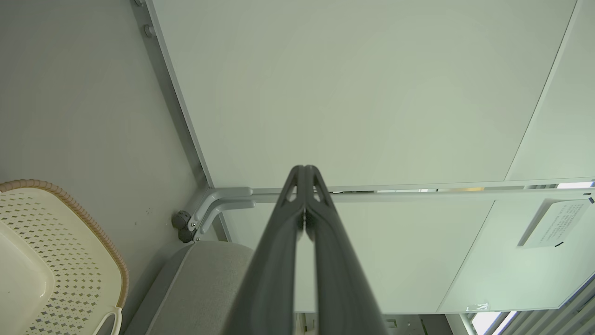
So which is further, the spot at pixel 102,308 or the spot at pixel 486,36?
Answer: spot at pixel 486,36
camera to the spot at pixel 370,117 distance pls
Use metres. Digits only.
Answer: 0.737
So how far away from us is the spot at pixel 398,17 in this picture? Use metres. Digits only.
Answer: 0.582
